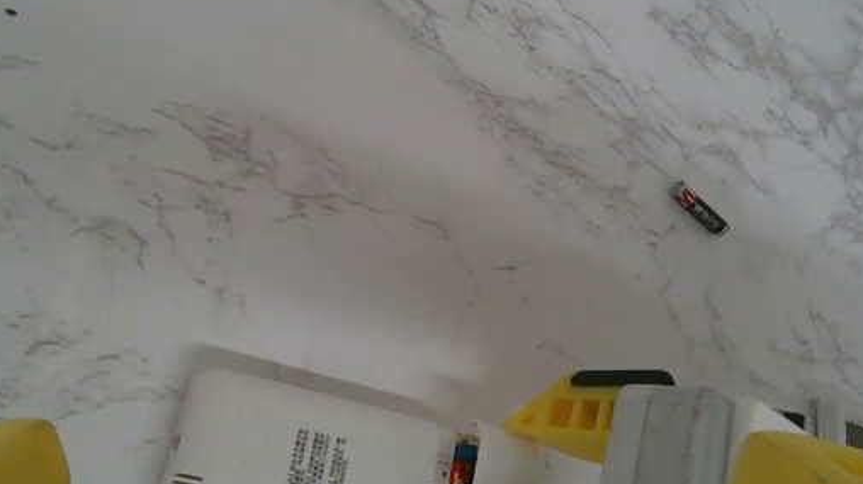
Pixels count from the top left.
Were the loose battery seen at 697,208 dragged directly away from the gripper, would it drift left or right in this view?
Right

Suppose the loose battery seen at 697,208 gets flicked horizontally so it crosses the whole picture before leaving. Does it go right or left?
Left

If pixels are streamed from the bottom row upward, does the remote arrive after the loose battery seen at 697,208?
No

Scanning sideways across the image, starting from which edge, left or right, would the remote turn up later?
Right

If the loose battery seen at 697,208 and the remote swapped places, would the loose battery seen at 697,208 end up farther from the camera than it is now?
No

